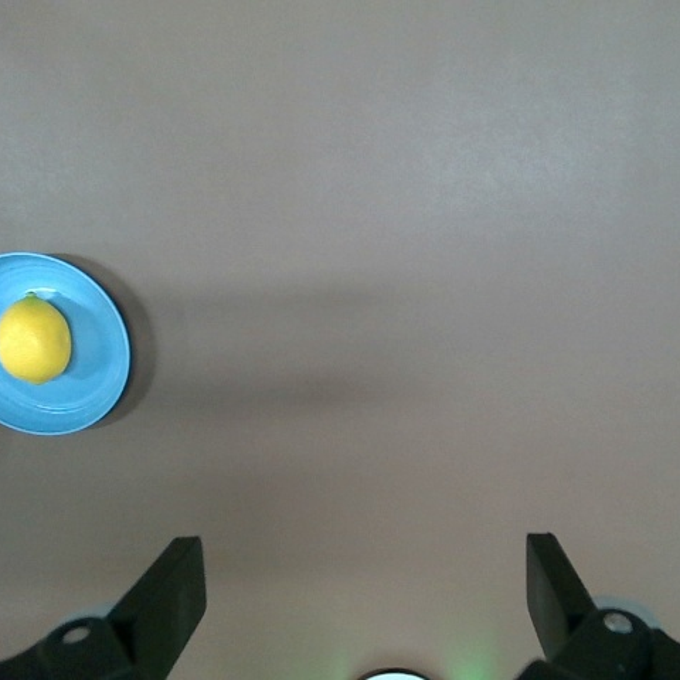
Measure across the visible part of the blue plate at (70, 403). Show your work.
Actual size ≈ 19.8 cm
Edges: (38, 254), (38, 434)
Apparent size = 434 − 254 = 180 px
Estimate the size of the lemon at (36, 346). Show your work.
Actual size ≈ 8.0 cm
Edges: (9, 306), (56, 375)
Apparent size = √((56 − 9)² + (375 − 306)²) = 83 px
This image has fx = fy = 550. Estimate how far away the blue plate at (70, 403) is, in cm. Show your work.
Depth = focal length × actual size / apparent size = 550 × 19.8 / 180 = 60.5 cm
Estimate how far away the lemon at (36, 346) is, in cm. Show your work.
Depth = focal length × actual size / apparent size = 550 × 8.0 / 83 = 53.0 cm
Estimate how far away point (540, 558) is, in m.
0.135
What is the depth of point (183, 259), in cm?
57.6
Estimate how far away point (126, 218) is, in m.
0.567
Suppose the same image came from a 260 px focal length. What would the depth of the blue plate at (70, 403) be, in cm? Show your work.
Depth = focal length × actual size / apparent size = 260 × 19.8 / 180 = 28.6 cm
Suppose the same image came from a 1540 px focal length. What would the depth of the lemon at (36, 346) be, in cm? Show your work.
Depth = focal length × actual size / apparent size = 1540 × 8.0 / 83 = 148.4 cm
